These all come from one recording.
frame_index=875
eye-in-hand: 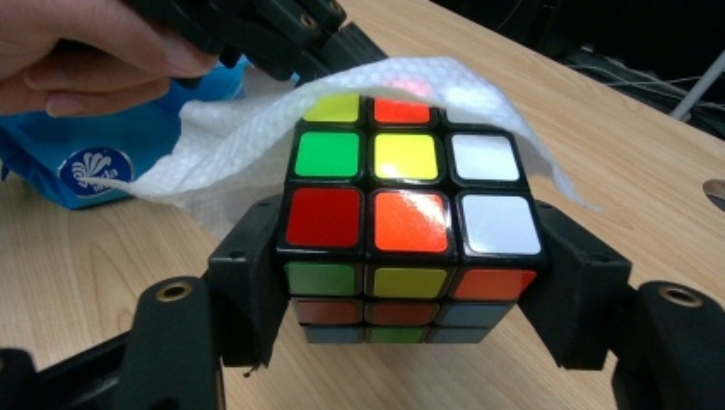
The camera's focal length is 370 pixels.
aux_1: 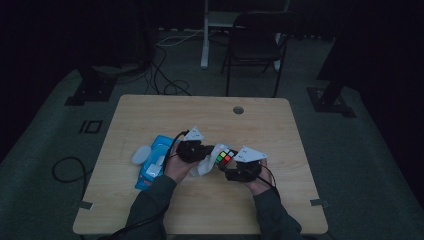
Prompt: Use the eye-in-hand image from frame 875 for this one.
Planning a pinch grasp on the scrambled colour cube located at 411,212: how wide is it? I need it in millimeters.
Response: Something like 48mm.

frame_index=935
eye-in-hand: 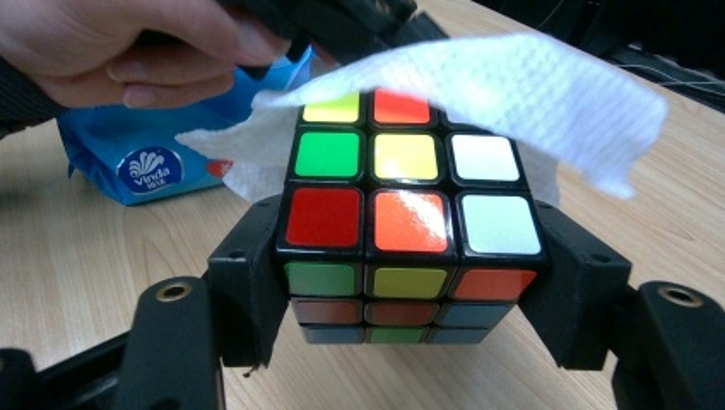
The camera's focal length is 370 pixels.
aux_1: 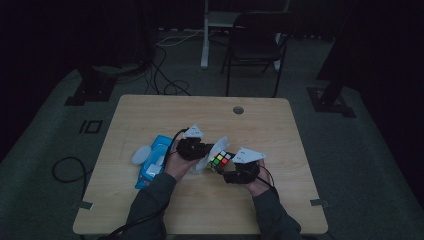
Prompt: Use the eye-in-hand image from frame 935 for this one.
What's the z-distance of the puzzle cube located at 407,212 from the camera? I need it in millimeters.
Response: Looks like 70mm.

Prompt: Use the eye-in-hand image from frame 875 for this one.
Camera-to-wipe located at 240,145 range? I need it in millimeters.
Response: Roughly 100mm.

